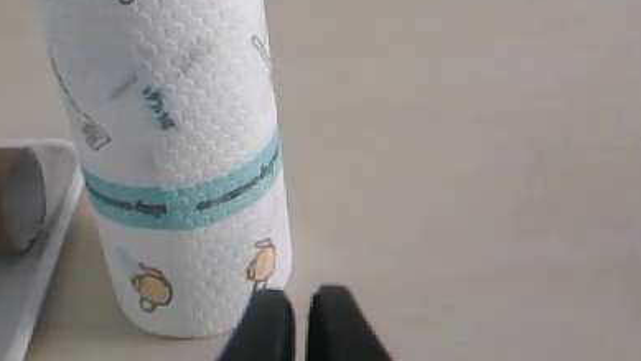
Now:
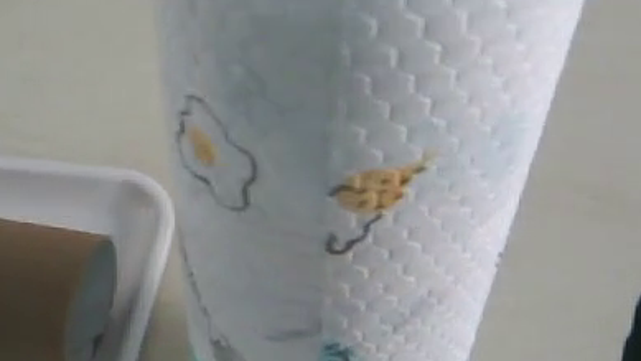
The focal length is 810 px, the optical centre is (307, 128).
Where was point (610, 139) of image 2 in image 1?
[435, 72]
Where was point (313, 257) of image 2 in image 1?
[114, 11]
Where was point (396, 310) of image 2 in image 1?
[179, 53]
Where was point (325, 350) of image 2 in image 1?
[144, 95]
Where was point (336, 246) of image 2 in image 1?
out of view
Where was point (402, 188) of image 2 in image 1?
out of view
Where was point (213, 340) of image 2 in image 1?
[83, 126]
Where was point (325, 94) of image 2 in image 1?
out of view
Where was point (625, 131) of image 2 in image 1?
[446, 66]
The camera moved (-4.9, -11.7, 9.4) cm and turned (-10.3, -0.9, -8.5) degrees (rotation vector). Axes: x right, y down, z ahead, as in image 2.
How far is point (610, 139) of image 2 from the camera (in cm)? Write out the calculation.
In image 1: (435, 72)
Lens distortion: small
With the camera's turn undone = (435, 72) rotated by (10.3, 0.9, 8.5) degrees = (470, -56)
Disparity in y = -56 - 139 = -195 px
Pixels from centre = -56 - 128 = -184 px
Depth = (focal length * move down - pixels from centre * move ahead) / disparity = (810 * (-11.7) - (-184) * 9.4) / (-195) = (-9477 - (-1729.6)) / (-195) = -7747.4 / (-195) = 39.7 cm
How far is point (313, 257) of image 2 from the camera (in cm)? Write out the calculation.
In image 1: (114, 11)
Lens distortion: small
With the camera's turn undone = (114, 11) rotated by (10.3, 0.9, 8.5) degrees = (150, -170)
Disparity in y = -170 - 257 = -427 px
Pixels from centre = -170 - 128 = -298 px
Depth = (focal length * move down - pixels from centre * move ahead) / disparity = (810 * (-11.7) - (-298) * 9.4) / (-427) = (-9477 - (-2801.2)) / (-427) = -6675.8 / (-427) = 15.6 cm
